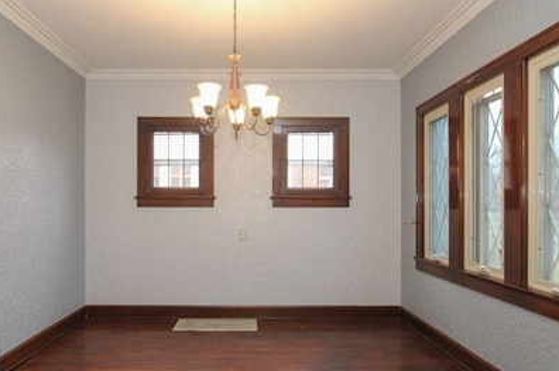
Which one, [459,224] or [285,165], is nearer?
[459,224]

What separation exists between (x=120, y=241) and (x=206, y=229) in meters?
0.96

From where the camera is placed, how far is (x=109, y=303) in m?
4.39

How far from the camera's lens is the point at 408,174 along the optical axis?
4.54 meters

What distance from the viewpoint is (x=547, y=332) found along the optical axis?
238 centimetres

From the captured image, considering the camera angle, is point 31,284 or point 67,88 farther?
point 67,88

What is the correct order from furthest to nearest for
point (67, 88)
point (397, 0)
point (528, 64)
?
point (67, 88)
point (397, 0)
point (528, 64)

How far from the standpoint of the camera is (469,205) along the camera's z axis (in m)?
3.38

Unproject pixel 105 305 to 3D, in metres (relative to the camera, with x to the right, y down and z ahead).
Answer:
(-1.92, 1.32, 4.37)

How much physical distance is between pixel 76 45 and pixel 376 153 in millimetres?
3201

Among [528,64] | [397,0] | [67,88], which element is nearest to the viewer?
[528,64]

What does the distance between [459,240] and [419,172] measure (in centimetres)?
102

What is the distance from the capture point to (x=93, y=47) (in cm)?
387

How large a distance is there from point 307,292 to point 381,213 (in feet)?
3.93

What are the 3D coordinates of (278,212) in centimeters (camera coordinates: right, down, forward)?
(-2, 30, 461)

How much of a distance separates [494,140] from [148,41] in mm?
2915

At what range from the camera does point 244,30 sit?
3.58 m

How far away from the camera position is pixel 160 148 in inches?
182

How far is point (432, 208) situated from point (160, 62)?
304cm

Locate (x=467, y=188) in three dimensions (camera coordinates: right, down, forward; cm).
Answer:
(145, 4, 340)

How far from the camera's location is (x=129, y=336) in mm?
3758

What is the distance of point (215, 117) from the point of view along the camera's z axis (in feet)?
13.9
